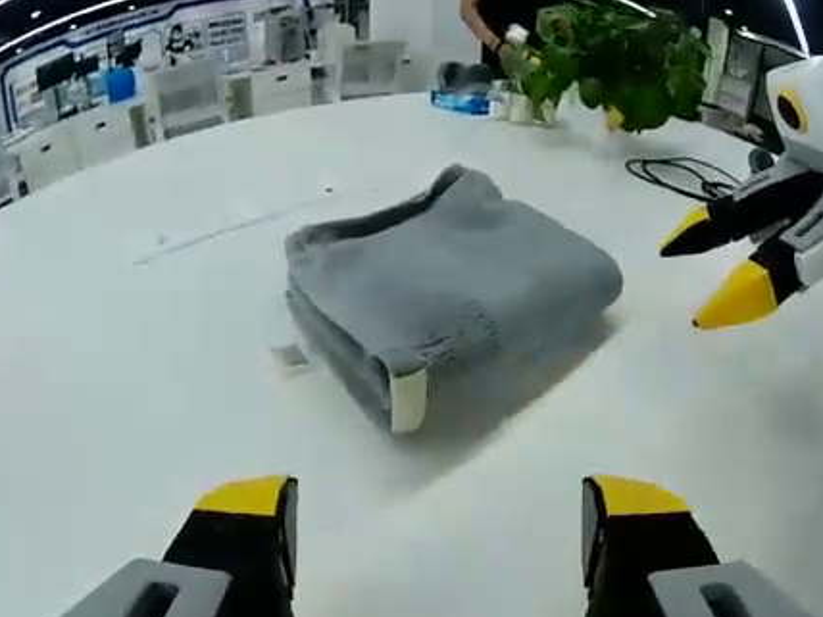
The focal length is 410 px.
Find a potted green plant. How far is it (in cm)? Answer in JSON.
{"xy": [635, 68], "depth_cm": 56.2}
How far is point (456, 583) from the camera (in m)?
0.139
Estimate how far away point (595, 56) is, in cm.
58.0
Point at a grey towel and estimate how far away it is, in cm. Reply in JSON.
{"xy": [452, 281], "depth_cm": 22.5}
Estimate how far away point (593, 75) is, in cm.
59.7
